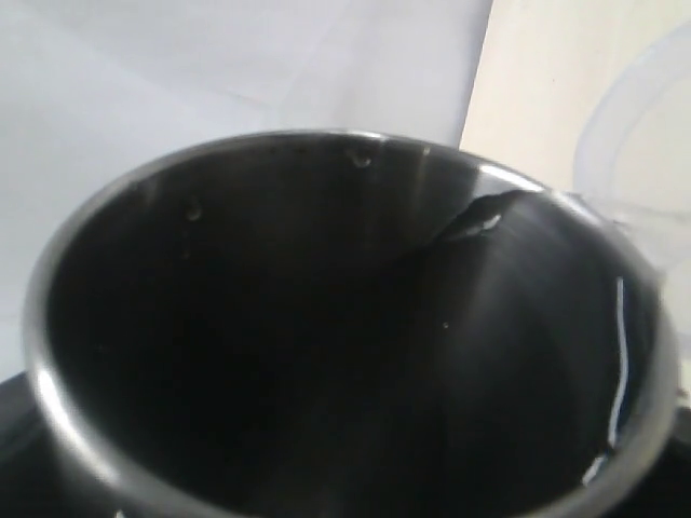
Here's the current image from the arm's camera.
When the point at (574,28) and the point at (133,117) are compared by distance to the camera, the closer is the point at (133,117).
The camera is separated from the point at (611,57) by 385mm.
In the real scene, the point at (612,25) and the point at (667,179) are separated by 158mm, point to point.
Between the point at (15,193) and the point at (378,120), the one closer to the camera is the point at (15,193).
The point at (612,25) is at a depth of 399mm.
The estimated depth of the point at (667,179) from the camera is 303mm.
